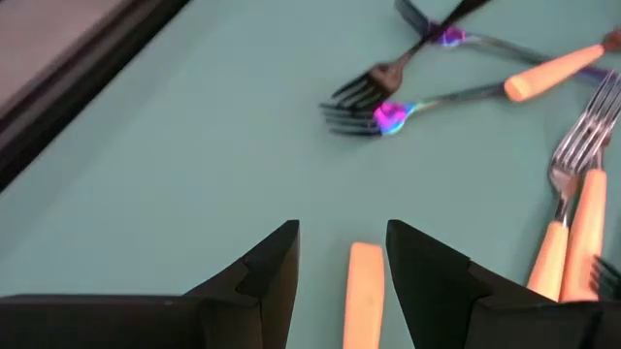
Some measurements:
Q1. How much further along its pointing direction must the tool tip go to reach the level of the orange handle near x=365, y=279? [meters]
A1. 0.044 meters

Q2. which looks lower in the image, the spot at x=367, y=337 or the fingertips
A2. The spot at x=367, y=337

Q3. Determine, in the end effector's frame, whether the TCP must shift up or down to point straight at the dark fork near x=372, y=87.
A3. Up

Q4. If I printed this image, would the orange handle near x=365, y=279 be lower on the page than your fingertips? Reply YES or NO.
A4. YES

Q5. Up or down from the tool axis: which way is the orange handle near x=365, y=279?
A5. Down

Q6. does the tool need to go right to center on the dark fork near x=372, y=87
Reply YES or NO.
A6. YES

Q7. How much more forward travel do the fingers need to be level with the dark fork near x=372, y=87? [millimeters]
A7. 129 millimeters

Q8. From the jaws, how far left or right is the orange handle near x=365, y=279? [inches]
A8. Right 0.7 inches

